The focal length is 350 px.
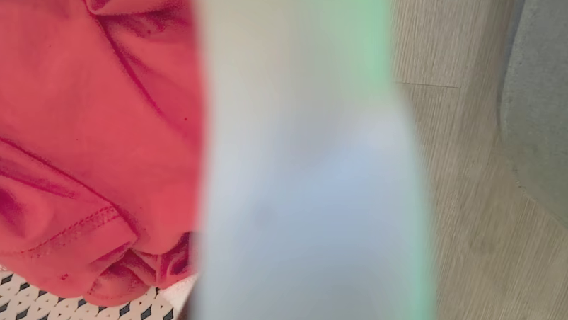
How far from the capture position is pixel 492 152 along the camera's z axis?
394 mm

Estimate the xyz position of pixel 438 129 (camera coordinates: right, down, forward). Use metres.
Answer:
(0.171, -0.034, 0.390)

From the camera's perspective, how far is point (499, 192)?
0.410 m

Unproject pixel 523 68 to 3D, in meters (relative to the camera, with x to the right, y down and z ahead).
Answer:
(0.164, -0.063, 0.236)

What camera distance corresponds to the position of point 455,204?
42.0cm

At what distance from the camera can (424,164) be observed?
40.3 cm

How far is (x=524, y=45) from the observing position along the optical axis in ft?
0.775

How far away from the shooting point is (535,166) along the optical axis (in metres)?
0.234

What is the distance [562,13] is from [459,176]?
0.233 metres

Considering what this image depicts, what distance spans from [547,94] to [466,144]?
187 millimetres

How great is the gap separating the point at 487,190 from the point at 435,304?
166 millimetres

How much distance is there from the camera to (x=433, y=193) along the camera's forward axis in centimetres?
41.6

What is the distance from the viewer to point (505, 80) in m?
0.257
